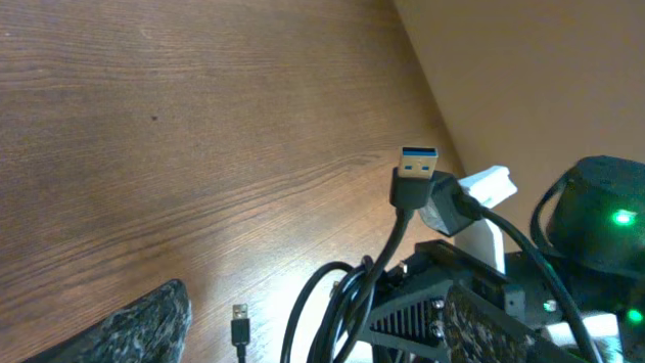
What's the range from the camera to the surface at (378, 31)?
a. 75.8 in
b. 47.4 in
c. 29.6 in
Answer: c
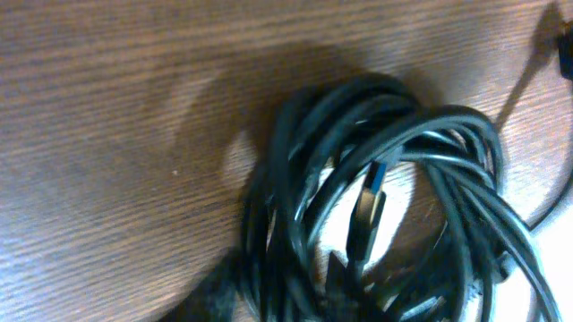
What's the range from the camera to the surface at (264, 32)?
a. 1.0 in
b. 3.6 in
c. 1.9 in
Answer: b
